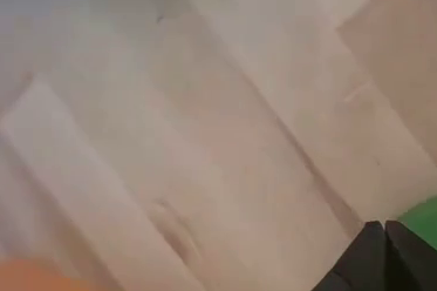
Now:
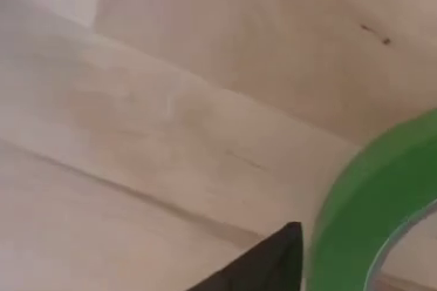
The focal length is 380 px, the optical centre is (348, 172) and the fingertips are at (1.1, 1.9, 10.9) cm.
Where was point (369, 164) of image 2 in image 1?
out of view
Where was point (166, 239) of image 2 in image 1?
[289, 179]
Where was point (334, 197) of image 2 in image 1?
[418, 210]
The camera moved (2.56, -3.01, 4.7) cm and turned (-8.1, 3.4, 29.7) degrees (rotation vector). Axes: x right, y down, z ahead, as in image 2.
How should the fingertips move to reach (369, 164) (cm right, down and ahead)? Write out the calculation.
Match in image 1: out of view, so can't triangulate
Depth by eye ≈ 11.3 cm
Right of the camera = (x - centre x) · depth / focal length = (369 - 348) · 11.3 / 380 = 0.6 cm
Down from the camera = (y - centre y) · depth / focal length = (164 - 172) · 11.3 / 380 = -0.2 cm
From the fingertips = (right, down, depth) - fingertips = (0.6, -0.2, 11.3) - (1.1, 1.9, 10.9) = (-0.5, -2.1, 0.4) cm
Between the fingers? maybe
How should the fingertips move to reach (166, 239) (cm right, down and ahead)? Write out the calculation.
Match in image 1: (289, 179)
Lens distortion: small
Without the rotation = (289, 179) rotated by (8.1, -3.4, -29.7) degrees = (264, 162)
Parallax in x = 264 - 166 = 98 px
Pixels from centre = 264 - 348 = -84 px
Depth = (focal length · move right - pixels from centre · move ahead) / parallax = (380 · 2.56 - (-84) · 4.7) / 98 = (972.8 - (-394.8)) / 98 = 1367.6 / 98 = 14.0 cm
Right of the camera = (x - centre x) · depth / focal length = (166 - 348) · 14.0 / 380 = -6.7 cm
Down from the camera = (y - centre y) · depth / focal length = (239 - 172) · 14.0 / 380 = 2.5 cm
From the fingertips = (right, down, depth) - fingertips = (-6.7, 2.5, 14.0) - (1.1, 1.9, 10.9) = (-7.8, 0.6, 3.1) cm
Between the fingers? no
